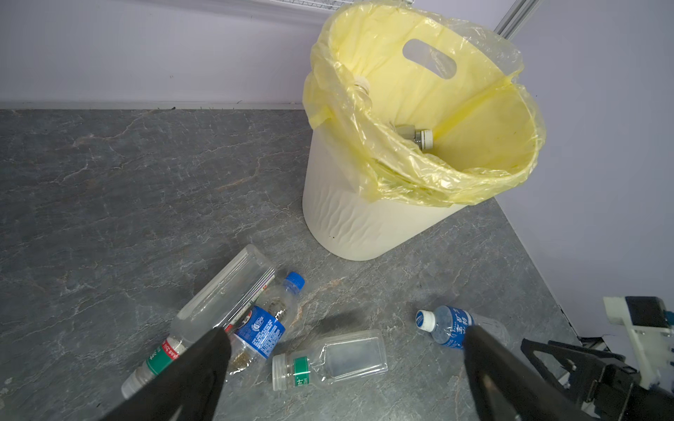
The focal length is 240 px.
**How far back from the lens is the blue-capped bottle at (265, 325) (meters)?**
approx. 0.323 m

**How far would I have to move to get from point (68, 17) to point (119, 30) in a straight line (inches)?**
approx. 2.3 in

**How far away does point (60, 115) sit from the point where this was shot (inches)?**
approx. 16.7 in

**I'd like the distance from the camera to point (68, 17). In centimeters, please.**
approx. 36.2 cm

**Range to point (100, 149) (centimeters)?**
approx. 41.8 cm

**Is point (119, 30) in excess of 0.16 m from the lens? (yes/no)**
yes

